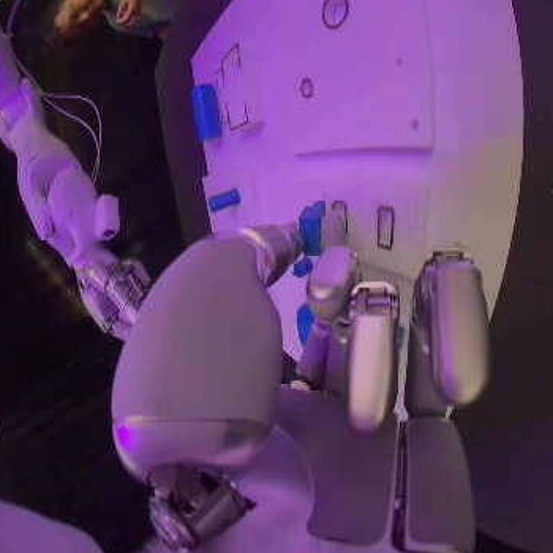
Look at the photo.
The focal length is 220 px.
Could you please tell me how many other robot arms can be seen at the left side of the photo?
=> One
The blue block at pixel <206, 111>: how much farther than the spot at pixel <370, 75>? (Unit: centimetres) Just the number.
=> 11.8
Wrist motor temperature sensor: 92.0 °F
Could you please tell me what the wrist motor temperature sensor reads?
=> The wrist motor temperature sensor reads 92.0 °F.
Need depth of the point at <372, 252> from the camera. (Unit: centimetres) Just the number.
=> 14.4
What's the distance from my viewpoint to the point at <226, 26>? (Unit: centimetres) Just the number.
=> 17.4
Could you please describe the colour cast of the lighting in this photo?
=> The scene has a strong purple tint.
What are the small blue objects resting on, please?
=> A pale, flat work surface
